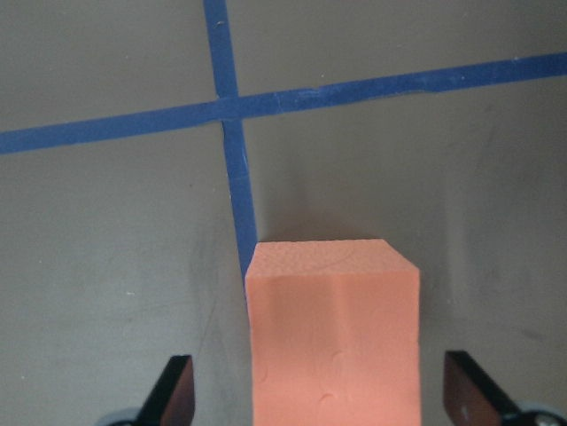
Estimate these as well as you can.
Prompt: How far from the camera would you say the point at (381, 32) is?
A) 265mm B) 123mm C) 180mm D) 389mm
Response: C)

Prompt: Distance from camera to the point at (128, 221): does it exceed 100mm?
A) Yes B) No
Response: A)

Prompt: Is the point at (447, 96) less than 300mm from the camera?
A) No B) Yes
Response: B)

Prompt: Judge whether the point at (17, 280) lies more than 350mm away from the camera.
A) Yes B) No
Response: B)

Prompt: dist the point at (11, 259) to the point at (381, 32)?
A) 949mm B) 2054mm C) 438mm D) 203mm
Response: D)

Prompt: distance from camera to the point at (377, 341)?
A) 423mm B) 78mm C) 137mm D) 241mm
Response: C)

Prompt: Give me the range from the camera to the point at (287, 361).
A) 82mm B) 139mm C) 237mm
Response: B)

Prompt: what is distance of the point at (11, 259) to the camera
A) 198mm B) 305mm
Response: A)

